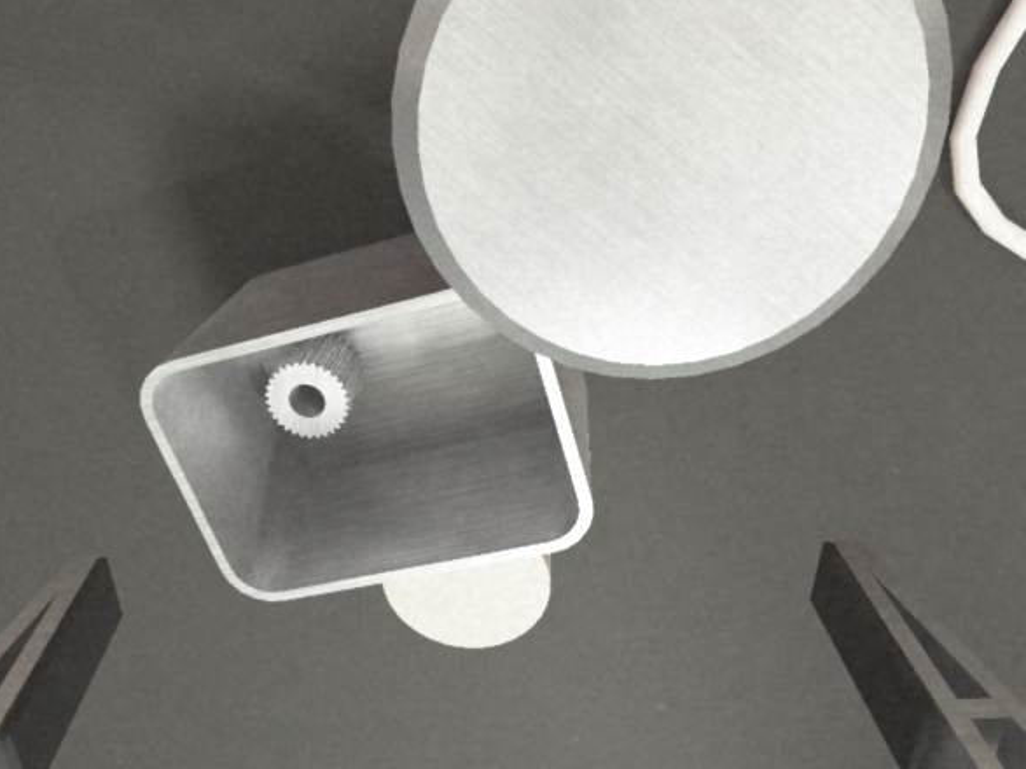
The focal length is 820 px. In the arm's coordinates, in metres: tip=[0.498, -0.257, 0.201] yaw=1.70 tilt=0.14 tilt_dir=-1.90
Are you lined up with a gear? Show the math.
Gear: at (324, 371)
Where the gripper would land: (515, 289)
Error right in the picture ≈ -0.051 m
Error up in the picture ≈ -0.018 m
Picture right, in the arm's axes = (cos(yaw), sin(yaw)) = (cos(1.70), sin(1.70)) = (-0.129, 0.992)
Picture up, in the arm's axes = (-sin(yaw), cos(yaw)) = (-0.992, -0.129)
Move = error right × picture right + error up × picture up = -0.051 × (-0.129, 0.992) + (-0.018) × (-0.992, -0.129) = (0.024, -0.048) m
New position = tip + move = (0.498, -0.257) + (0.024, -0.048) = (0.522, -0.305) m
Distance to move = √(0.024² + (-0.048)²) = 0.054 m
Lined up (within 0.02 m)? 0.054 ≥ 0.02, so no
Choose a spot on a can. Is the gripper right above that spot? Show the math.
Can: at (668, 133)
Where the gripper would land: (515, 289)
Error right in the picture ≈ 0.024 m
Error up in the picture ≈ 0.061 m
Picture right, in the arm's axes = (cos(yaw), sin(yaw)) = (cos(1.70), sin(1.70)) = (-0.129, 0.992)
Picture up, in the arm's axes = (-sin(yaw), cos(yaw)) = (-0.992, -0.129)
Move = error right × picture right + error up × picture up = 0.024 × (-0.129, 0.992) + 0.061 × (-0.992, -0.129) = (-0.064, 0.016) m
New position = tip + move = (0.498, -0.257) + (-0.064, 0.016) = (0.434, -0.241) m
Distance to move = √((-0.064)² + 0.016²) = 0.066 m
Lined up (within 0.02 m)? 0.066 ≥ 0.02, so no
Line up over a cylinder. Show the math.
Cylinder: at (474, 602)
Where the gripper would land: (515, 289)
Error right in the picture ≈ -0.011 m
Error up in the picture ≈ -0.096 m
Picture right, in the arm's axes = (cos(yaw), sin(yaw)) = (cos(1.70), sin(1.70)) = (-0.129, 0.992)
Picture up, in the arm's axes = (-sin(yaw), cos(yaw)) = (-0.992, -0.129)
Move = error right × picture right + error up × picture up = -0.011 × (-0.129, 0.992) + (-0.096) × (-0.992, -0.129) = (0.097, 0.001) m
New position = tip + move = (0.498, -0.257) + (0.097, 0.001) = (0.595, -0.256) m
Distance to move = √(0.097² + 0.001²) = 0.097 m
Lined up to begin with (within 0.02 m)? 0.097 ≥ 0.02, so no
